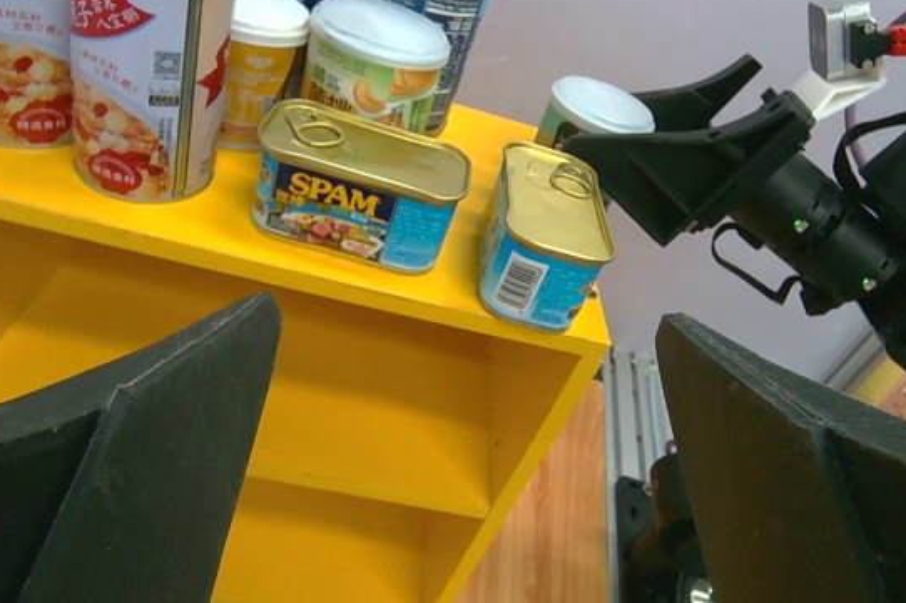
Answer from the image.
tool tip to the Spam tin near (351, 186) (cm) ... 16.2
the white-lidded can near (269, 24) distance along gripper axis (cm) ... 21.3
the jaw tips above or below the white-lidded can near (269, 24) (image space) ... below
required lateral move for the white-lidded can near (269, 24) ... left
